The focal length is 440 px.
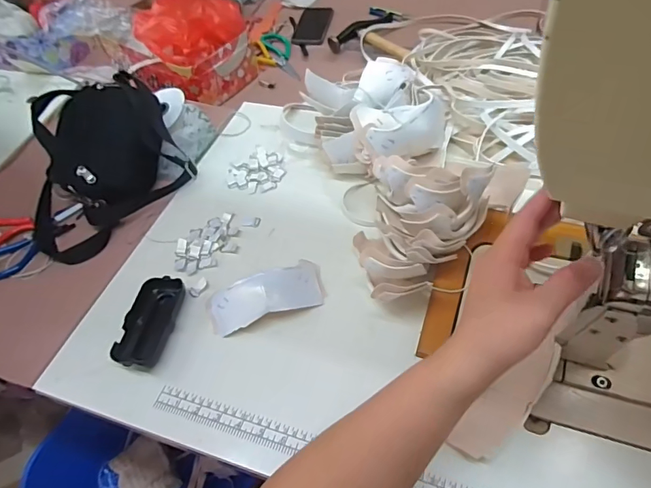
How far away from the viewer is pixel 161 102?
2.543 ft

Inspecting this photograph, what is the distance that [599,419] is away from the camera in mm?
404

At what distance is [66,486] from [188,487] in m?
0.29

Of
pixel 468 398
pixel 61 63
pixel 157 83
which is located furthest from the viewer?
pixel 61 63

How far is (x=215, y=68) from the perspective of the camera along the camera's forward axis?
0.90m

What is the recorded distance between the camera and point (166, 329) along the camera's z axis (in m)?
0.53

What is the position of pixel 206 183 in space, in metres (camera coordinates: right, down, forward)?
(-0.177, -0.090, 0.688)

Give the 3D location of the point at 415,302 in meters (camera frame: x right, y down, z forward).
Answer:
(0.106, 0.068, 0.510)

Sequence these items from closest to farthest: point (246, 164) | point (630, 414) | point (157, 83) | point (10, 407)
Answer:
point (630, 414)
point (246, 164)
point (157, 83)
point (10, 407)

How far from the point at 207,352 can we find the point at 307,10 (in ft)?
3.04

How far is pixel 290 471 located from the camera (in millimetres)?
338

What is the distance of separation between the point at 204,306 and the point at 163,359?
7.6 centimetres

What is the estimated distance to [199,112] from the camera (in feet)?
2.41

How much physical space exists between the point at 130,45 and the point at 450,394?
101.1cm

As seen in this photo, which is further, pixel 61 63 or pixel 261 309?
pixel 61 63

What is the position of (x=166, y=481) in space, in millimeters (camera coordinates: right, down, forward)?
(-375, 569, 1074)

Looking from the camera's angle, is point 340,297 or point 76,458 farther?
point 76,458

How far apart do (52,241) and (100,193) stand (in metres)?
0.10

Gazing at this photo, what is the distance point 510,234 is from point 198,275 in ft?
1.34

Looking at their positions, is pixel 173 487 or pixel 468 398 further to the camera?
pixel 173 487

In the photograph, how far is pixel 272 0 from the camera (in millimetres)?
1188

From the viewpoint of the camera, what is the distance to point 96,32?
974mm

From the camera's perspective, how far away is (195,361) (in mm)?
508
